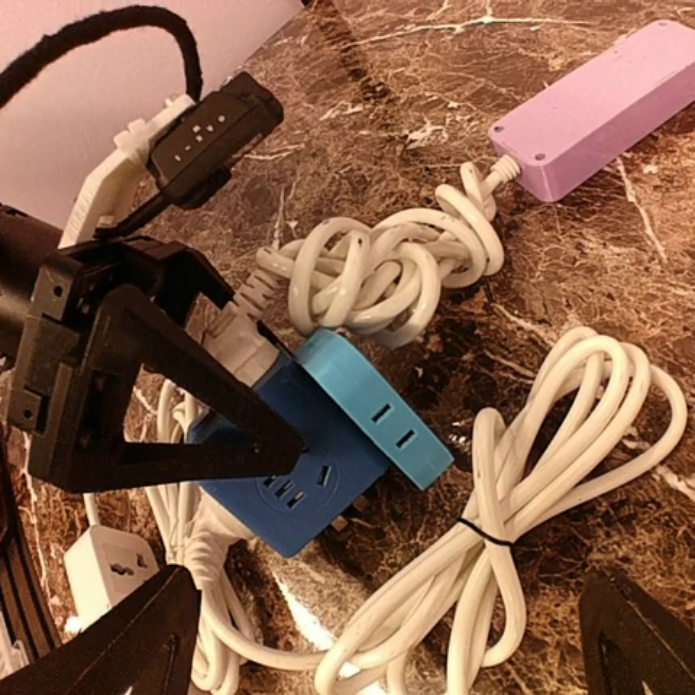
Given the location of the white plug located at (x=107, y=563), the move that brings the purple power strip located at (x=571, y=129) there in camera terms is 25cm left, 23cm down and 1cm back.
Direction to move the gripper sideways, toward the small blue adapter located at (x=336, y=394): left.
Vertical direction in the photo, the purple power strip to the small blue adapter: down.
